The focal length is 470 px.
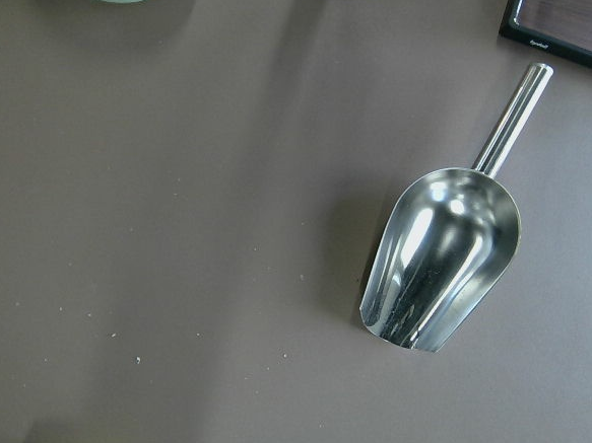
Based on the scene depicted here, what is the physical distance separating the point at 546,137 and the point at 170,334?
351mm

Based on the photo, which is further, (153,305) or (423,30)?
(423,30)

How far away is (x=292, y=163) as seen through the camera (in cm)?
38.3

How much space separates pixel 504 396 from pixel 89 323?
0.334 meters

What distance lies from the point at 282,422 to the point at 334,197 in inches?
7.19

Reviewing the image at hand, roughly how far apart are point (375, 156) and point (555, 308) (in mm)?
195

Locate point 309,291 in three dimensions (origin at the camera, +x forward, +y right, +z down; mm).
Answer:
(377, 11, 56)

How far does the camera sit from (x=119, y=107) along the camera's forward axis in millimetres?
379

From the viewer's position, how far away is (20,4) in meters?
0.381

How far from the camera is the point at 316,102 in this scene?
15.28 inches

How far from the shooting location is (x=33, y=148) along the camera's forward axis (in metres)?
0.374

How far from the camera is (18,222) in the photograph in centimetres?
36.9

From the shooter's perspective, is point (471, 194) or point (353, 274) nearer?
point (471, 194)

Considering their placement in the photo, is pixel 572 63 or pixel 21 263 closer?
pixel 21 263

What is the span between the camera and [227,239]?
14.81 inches

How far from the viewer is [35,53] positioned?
14.92 inches

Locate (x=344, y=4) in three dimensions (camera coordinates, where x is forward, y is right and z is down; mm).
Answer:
(396, 41, -184)

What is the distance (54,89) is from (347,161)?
24.3 cm

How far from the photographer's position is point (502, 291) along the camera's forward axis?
384mm

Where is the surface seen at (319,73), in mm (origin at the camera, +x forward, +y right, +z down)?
(390, 19, -124)

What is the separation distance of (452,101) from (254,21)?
7.06 inches
